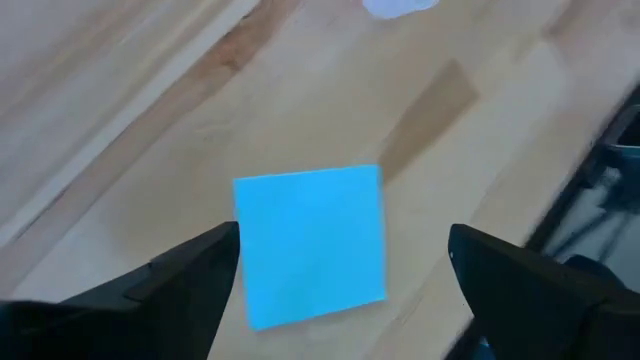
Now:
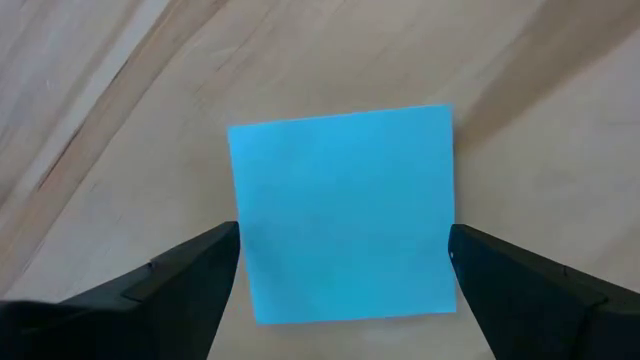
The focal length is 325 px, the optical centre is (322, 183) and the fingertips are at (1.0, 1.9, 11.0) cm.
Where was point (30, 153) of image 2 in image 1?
[14, 203]
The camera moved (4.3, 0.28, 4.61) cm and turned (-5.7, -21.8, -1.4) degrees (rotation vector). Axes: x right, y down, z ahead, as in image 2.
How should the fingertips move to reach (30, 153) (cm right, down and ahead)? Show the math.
In image 1: (14, 203)
Lens distortion: small
With the camera's turn undone = (14, 203) rotated by (5.7, 21.8, 1.4) degrees = (193, 165)
Shift in x = 193 - 30 = 163 px
Pixels from centre = 193 - 322 = -129 px
Depth = (focal length * move right - pixels from centre * move ahead) / shift = (325 * 4.3 - (-129) * 4.61) / 163 = (1397.5 - (-594.69)) / 163 = 1992.19 / 163 = 12.2 cm
Right of the camera: about -11.1 cm
Down from the camera: about -1.2 cm
Offset = (right, down, depth) - fingertips = (-11.1, -1.2, 12.2) - (1.0, 1.9, 11.0) = (-12.1, -3.1, 1.2) cm
Would closing now pinch that exact spot? no
